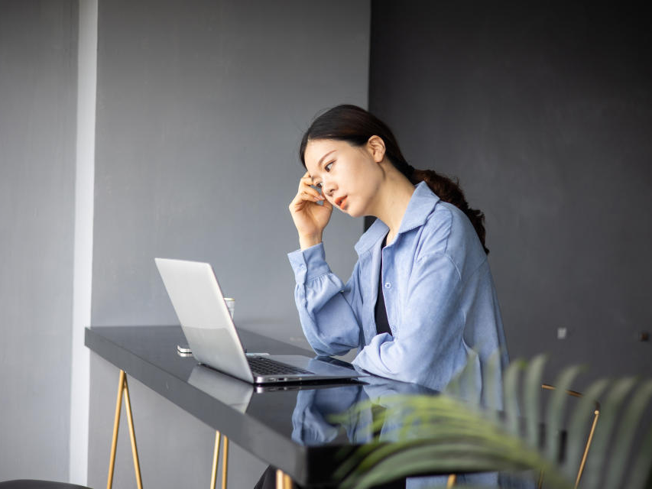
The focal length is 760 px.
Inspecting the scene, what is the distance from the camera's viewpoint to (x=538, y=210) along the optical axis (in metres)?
3.59

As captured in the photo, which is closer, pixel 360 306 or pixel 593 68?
pixel 360 306

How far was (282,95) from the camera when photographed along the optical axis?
8.79ft

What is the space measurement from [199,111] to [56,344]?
0.95 m

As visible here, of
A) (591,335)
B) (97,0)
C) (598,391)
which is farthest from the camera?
(591,335)

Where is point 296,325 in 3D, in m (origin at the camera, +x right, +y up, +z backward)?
(-0.10, -0.29, -2.73)

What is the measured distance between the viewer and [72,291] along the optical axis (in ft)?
8.73

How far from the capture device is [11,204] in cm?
260

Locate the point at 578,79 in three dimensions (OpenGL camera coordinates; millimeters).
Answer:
(1233, 809, -3697)

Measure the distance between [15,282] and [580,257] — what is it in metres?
2.56

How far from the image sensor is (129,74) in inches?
96.9

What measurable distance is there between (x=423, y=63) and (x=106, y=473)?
6.82 feet

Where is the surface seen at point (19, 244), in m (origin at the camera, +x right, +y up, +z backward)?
(-1.05, 0.00, -2.60)

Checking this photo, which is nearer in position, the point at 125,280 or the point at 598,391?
the point at 598,391

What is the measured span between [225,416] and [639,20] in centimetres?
344

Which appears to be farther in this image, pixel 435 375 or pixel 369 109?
pixel 369 109

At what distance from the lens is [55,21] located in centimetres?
264

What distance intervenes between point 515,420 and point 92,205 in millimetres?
1949

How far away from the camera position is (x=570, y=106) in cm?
368

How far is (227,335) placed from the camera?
1.41 metres

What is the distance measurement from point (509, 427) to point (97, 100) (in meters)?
2.01

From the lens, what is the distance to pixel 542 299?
3.60 meters

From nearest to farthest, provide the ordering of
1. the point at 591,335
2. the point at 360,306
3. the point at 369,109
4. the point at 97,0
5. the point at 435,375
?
the point at 435,375 < the point at 360,306 < the point at 97,0 < the point at 369,109 < the point at 591,335
